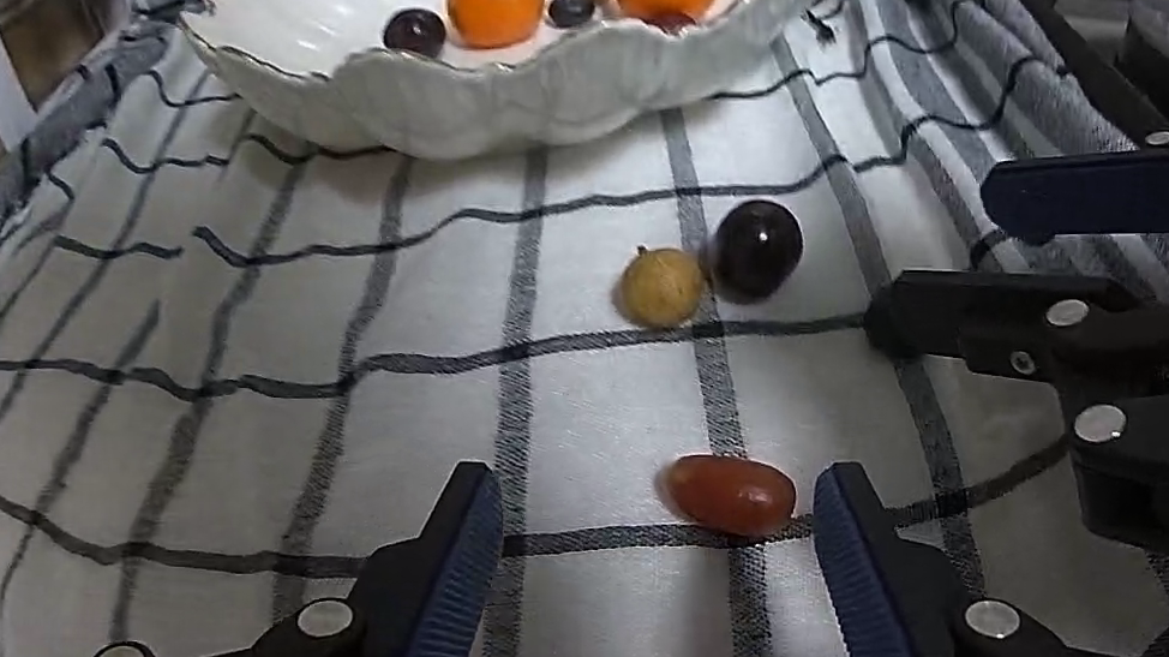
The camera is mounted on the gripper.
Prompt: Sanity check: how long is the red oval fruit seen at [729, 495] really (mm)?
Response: around 33 millimetres

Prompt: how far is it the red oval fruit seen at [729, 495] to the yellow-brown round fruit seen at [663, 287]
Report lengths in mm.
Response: around 62 millimetres

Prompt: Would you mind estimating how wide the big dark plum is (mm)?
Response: around 31 millimetres

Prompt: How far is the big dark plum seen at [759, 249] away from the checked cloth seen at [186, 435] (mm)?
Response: around 177 millimetres

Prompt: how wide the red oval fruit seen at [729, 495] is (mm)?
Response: around 18 millimetres

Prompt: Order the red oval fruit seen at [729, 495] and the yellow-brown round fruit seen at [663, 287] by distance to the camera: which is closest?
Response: the red oval fruit

